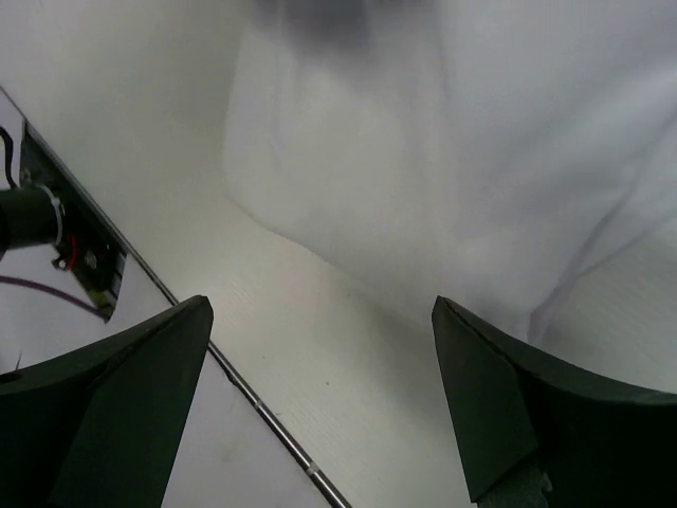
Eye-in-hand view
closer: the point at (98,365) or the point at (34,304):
The point at (98,365)
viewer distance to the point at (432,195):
20.9 centimetres
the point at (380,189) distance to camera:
22.6 centimetres
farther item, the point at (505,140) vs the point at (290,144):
The point at (290,144)
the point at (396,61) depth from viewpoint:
20.5 centimetres
